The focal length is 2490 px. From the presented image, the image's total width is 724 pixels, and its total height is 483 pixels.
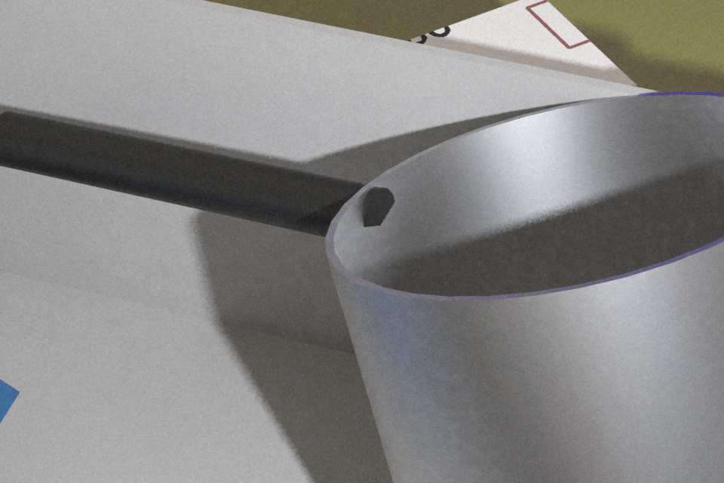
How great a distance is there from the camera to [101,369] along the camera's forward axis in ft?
3.424

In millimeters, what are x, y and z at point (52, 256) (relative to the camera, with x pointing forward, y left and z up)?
(1073, 134, -6)

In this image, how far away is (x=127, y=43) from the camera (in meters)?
0.977

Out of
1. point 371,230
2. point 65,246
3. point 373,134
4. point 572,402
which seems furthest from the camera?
point 65,246

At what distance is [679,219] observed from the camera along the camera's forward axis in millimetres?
919

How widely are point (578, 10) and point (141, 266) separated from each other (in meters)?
0.293

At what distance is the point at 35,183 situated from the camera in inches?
41.20

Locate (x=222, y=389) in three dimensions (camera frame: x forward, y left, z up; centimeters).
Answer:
(103.3, 5.8, -6.2)

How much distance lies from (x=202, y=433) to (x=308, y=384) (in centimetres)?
5.1

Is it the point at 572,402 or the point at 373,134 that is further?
the point at 373,134

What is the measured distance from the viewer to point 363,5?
123.7 cm

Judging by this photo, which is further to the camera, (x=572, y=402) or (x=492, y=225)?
(x=492, y=225)

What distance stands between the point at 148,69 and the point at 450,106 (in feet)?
0.412

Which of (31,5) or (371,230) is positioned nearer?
(371,230)

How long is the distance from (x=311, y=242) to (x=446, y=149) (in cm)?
12.2

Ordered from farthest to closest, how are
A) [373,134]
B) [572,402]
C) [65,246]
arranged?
[65,246] > [373,134] > [572,402]

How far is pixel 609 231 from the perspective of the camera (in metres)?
0.929

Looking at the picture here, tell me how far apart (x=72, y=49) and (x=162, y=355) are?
0.141 meters

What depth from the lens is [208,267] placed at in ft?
3.425

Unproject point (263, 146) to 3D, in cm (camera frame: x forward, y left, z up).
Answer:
(98.8, 3.9, 3.8)

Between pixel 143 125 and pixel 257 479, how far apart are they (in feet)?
0.491

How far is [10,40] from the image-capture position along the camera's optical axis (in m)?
0.998

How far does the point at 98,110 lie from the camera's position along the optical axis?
1.006m
